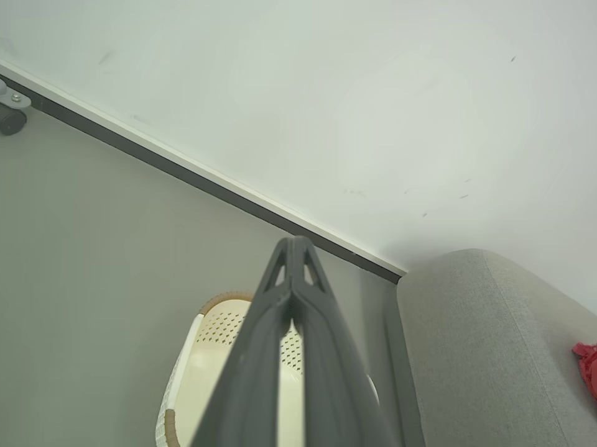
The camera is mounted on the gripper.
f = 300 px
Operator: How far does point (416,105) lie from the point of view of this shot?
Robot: 59.0 cm.
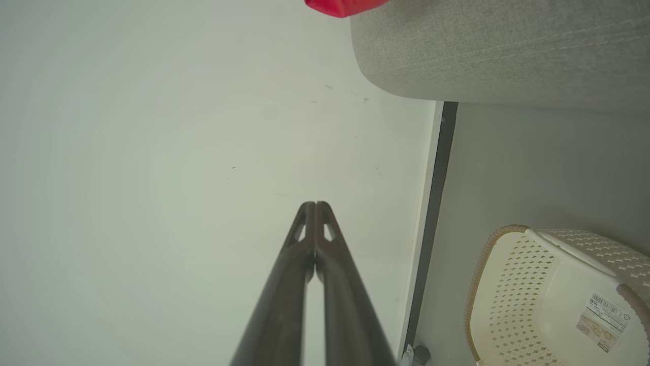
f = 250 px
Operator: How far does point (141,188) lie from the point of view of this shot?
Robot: 60.3 cm.
